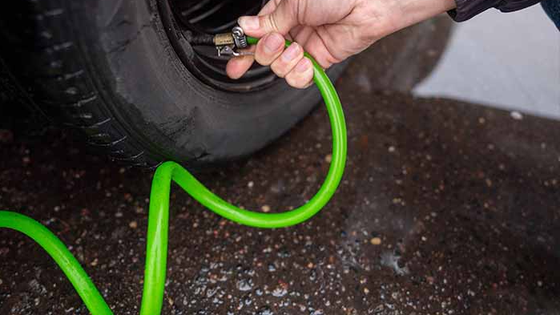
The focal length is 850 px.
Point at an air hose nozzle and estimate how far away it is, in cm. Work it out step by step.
Location: (221, 42)
Edge pixels: (185, 37), (247, 44)
Span in pixels = √((247 − 185)² + (44 − 37)²) = 62 px
True span ≈ 5.7 cm
Depth = focal length × true span / span in pixels = 850 × 5.7 / 62 = 78.1 cm
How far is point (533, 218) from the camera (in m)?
0.879
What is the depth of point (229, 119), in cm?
79.1
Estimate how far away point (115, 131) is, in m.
0.694
